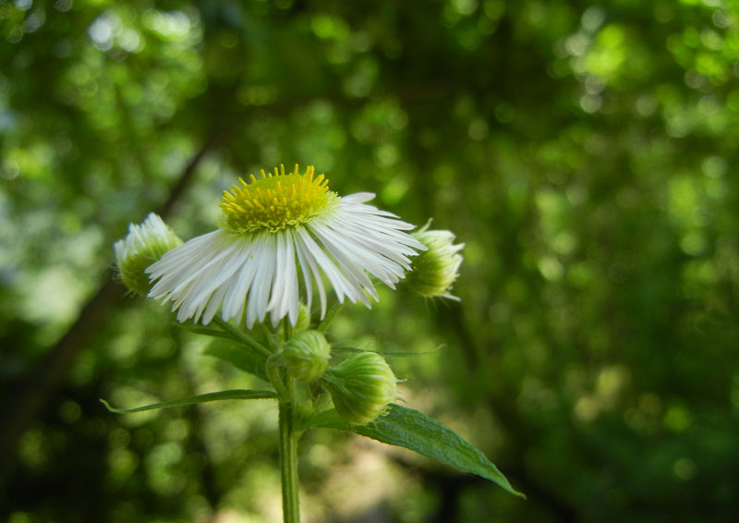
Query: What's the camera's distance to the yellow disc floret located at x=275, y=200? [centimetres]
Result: 6.2
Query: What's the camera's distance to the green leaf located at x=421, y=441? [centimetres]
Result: 5.4
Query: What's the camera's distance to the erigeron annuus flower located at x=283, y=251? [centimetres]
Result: 5.9
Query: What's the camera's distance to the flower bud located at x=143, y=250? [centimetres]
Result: 6.4
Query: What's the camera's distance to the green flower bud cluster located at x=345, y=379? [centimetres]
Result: 5.6
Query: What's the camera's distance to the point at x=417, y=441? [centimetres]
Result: 5.4
